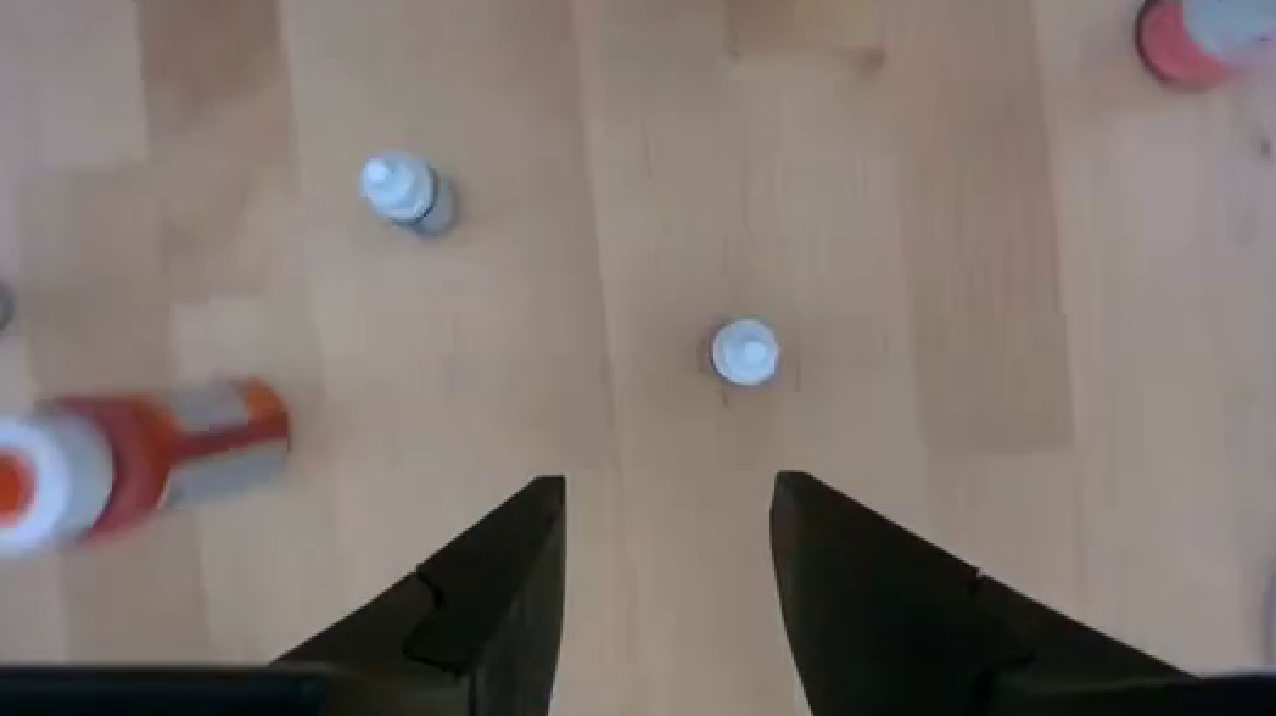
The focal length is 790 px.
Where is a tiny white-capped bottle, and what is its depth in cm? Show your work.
Position in the image: (407, 191)
Endpoints: (394, 223), (424, 162)
Apparent size = sqrt((424 - 394)^2 + (223 - 162)^2) = 68 px
Physical size: about 1.9 cm
Distance from the camera = focal length * physical size / apparent size = 790 * 1.9 / 68 = 22.1 cm
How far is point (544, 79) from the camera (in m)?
0.248
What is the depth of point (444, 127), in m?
0.249
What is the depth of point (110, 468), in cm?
17.1
